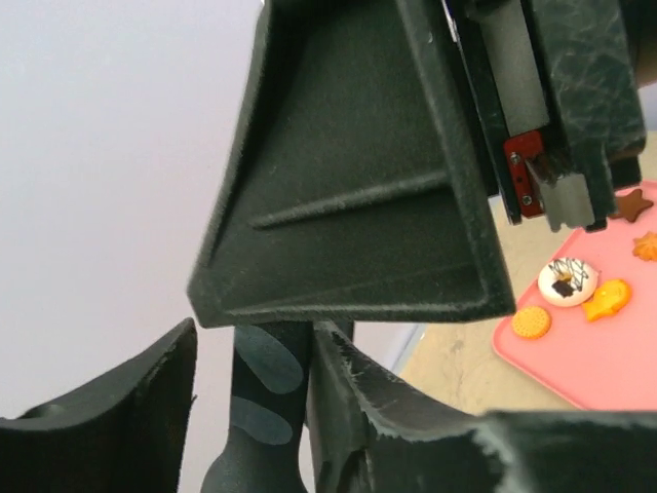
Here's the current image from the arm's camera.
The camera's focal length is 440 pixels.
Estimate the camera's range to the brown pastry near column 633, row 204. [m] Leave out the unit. 0.580
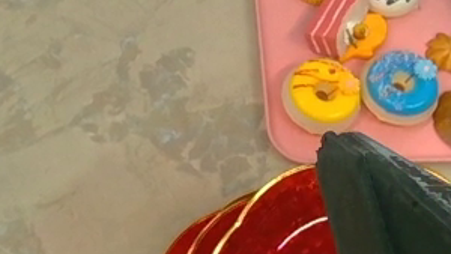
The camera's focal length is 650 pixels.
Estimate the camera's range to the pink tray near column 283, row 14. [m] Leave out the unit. 0.634
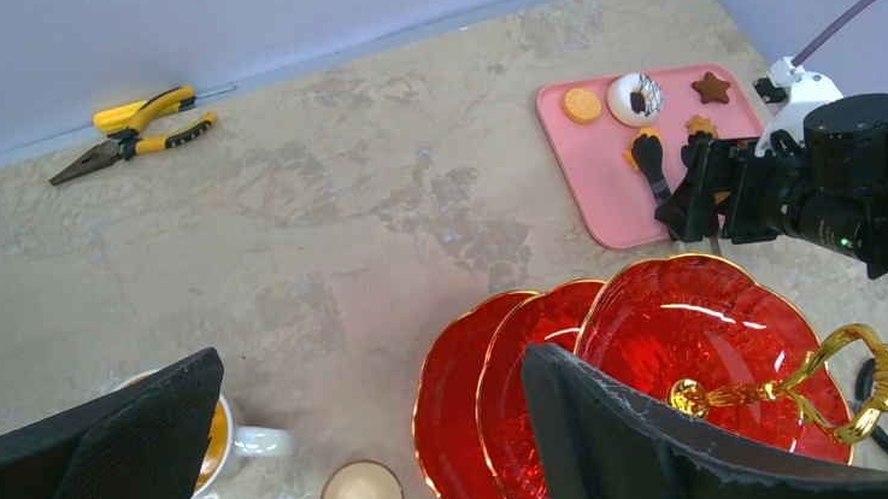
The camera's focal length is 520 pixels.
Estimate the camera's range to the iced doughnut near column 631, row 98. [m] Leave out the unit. 0.617
